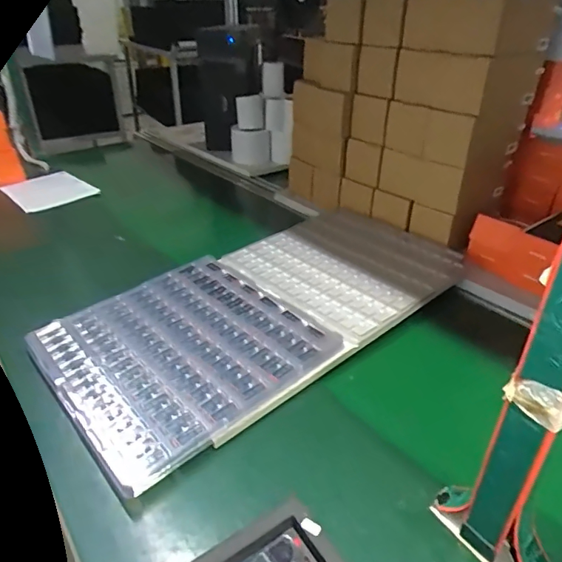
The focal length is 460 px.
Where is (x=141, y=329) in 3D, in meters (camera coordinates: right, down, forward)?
(-0.251, 0.087, 0.825)

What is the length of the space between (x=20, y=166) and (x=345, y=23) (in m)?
1.399

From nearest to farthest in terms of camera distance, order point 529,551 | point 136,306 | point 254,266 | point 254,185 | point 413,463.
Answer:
point 529,551, point 413,463, point 136,306, point 254,266, point 254,185

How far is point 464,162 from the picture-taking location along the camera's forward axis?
3.135 feet

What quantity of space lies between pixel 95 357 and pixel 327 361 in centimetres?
38.6

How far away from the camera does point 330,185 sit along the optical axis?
1.312 meters

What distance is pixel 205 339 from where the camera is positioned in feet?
2.567

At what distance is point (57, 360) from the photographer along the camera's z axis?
0.771m

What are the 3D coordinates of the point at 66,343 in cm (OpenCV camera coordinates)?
(-37.9, 11.1, 81.2)

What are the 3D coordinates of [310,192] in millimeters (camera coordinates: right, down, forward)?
(89, -270, 1403)

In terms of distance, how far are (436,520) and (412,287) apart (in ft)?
1.501

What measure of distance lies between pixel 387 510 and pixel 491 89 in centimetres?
76.7

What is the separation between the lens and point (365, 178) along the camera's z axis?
115.2cm

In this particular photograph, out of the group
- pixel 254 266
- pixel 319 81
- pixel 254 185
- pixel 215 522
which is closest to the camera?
pixel 215 522

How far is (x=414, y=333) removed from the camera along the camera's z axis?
86.8 cm

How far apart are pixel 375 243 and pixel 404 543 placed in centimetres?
66.2

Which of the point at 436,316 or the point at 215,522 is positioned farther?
the point at 436,316

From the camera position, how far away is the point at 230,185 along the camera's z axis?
1825mm

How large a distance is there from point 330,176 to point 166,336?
70.9 centimetres

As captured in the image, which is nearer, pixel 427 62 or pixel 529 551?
pixel 529 551

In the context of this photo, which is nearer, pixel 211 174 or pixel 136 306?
pixel 136 306

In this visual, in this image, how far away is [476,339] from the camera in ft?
3.335

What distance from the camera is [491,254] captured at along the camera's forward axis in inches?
39.80
